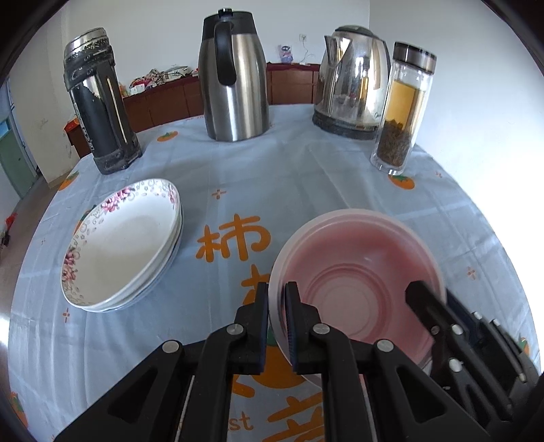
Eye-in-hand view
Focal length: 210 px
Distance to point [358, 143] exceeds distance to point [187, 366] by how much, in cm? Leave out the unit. 30.0
